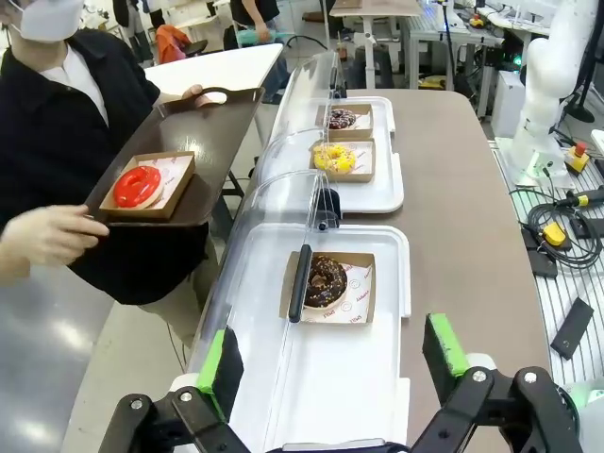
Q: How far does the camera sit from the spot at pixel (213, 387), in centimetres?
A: 10.3
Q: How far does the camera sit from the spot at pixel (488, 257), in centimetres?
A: 56.4
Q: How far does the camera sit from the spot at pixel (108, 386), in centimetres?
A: 136.7
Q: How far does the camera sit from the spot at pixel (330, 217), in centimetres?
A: 60.1
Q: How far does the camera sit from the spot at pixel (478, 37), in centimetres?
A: 175.2
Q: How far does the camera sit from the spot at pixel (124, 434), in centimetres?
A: 7.4
